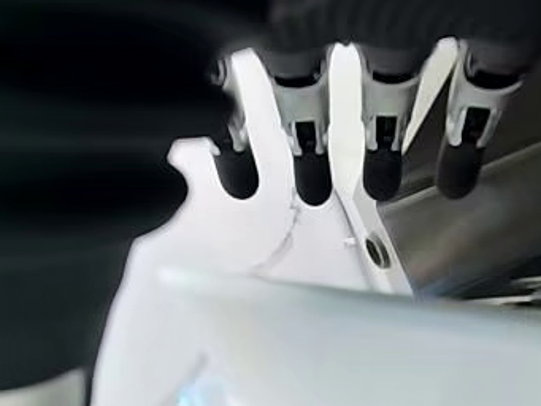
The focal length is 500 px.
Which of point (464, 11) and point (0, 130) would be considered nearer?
point (0, 130)

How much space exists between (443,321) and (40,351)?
2.15 inches

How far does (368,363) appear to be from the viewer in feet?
0.253

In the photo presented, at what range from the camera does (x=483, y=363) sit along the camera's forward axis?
0.227 ft

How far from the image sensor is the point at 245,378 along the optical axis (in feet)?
0.305

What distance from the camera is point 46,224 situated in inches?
2.30

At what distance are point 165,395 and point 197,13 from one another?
1.427 feet

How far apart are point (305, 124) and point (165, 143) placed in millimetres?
96

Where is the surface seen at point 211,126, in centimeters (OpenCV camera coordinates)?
(-0.7, -1.0, 6.9)

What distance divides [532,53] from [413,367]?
65mm

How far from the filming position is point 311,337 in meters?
0.082

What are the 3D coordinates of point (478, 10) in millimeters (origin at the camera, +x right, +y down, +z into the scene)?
(33, -30, 80)

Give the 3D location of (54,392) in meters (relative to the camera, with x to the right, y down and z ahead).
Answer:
(-0.028, 0.025, 0.067)

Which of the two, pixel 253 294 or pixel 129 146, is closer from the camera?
pixel 129 146

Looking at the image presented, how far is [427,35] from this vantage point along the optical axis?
0.085 meters

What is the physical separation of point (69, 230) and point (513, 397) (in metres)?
0.064

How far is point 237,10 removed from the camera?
62 mm

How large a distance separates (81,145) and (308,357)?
0.159 ft

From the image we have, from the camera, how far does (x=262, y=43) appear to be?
0.255 feet

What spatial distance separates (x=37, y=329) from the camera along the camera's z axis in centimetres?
6.3

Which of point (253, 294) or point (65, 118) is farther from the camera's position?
point (253, 294)
